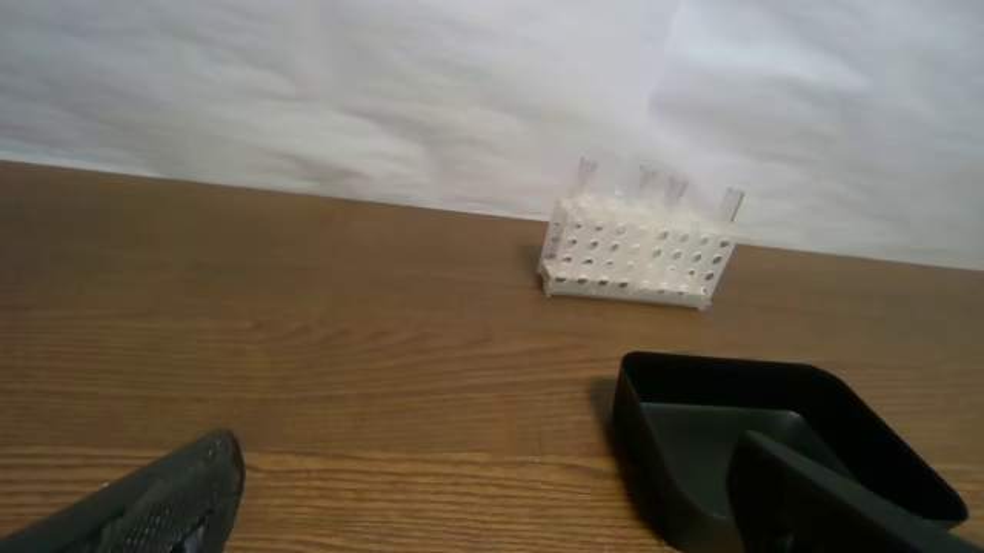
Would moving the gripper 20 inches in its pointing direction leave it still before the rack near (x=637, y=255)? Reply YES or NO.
NO

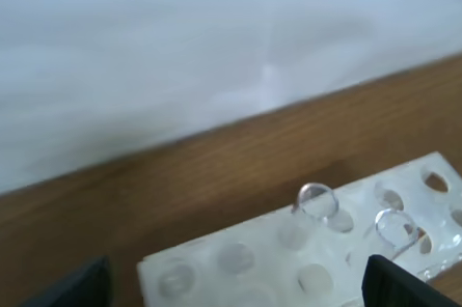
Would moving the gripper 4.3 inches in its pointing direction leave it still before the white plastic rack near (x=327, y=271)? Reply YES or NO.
NO

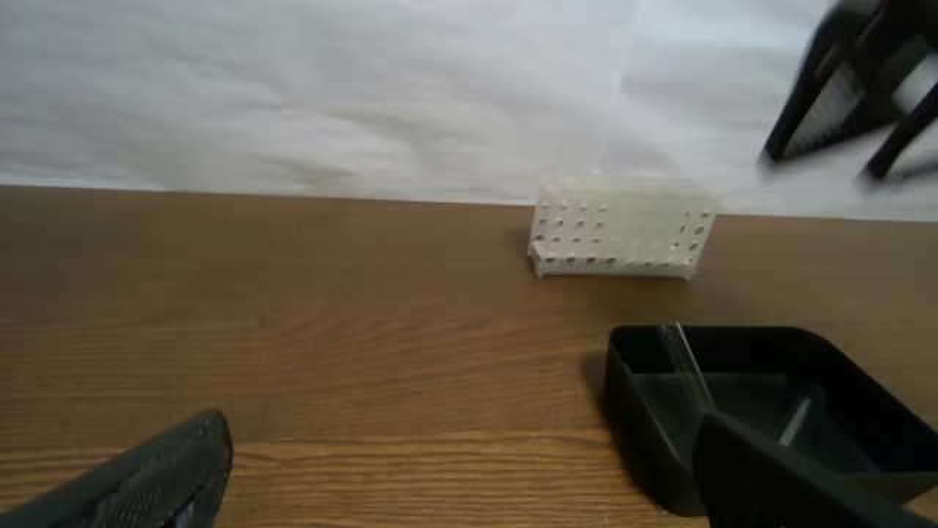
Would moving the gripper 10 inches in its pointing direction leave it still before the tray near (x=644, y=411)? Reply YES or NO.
NO

